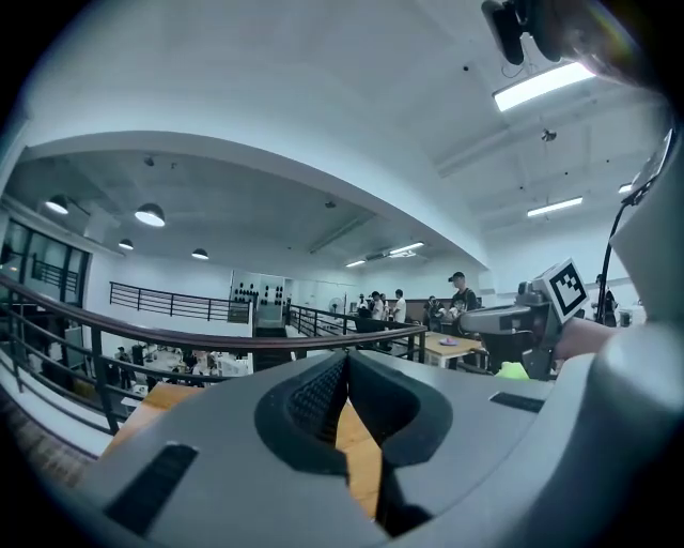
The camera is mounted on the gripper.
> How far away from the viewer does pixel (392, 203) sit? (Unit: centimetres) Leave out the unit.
142.8
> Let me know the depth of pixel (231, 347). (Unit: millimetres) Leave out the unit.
691
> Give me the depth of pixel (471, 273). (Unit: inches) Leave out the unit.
156.0
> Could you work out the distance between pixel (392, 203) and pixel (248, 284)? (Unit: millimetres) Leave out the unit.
7467
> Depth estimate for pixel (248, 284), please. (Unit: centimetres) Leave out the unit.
692.5
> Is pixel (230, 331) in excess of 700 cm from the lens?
nope
